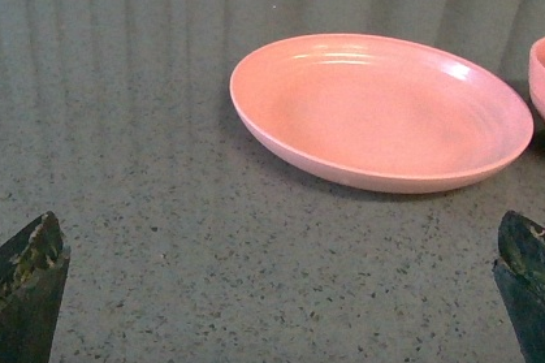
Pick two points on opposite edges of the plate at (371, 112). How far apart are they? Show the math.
True size ≈ 18.2 cm
Edge pixels: (231, 92), (531, 135)
Apparent size = √((531 - 231)² + (135 - 92)²) = 303 px
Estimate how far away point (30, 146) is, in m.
0.335
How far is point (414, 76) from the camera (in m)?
0.408
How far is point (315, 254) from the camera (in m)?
0.252
